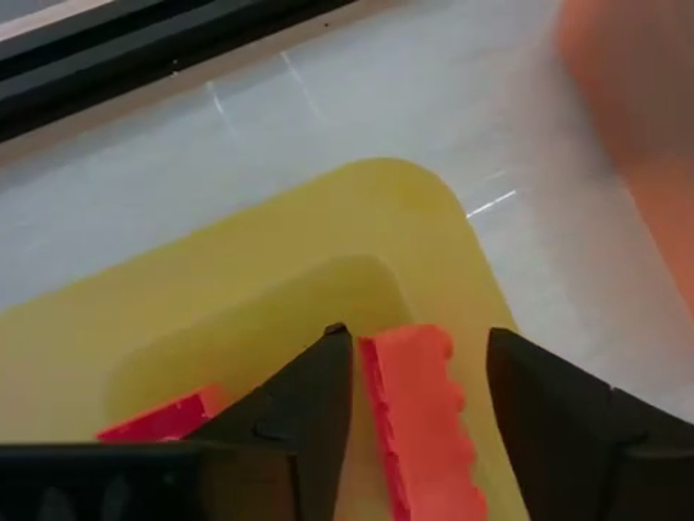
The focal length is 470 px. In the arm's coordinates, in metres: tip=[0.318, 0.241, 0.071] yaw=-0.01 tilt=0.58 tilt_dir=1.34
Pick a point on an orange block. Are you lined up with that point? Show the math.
Orange block: pixel (411, 420)
Spot straight below the gripper: (411, 348)
Error right in the picture: about 0.000 m
Error up in the picture: about -0.018 m
Picture right, in the arm's axes = (cos(yaw), sin(yaw)) = (cos(-0.01), sin(-0.01)) = (1.000, -0.010)
Picture up, in the arm's axes = (-sin(yaw), cos(yaw)) = (0.010, 1.000)
Move = error right * picture right + error up * picture up = 0.000 * (1.000, -0.010) + (-0.018) * (0.010, 1.000) = (0.000, -0.018) m
Goal = tip + move = (0.318, 0.241) + (0.000, -0.018) = (0.318, 0.223) m
Distance to move = sqrt(0.000^2 + (-0.018)^2) = 0.018 m
Lined up (within 0.02 m)? 0.018 < 0.02, so yes
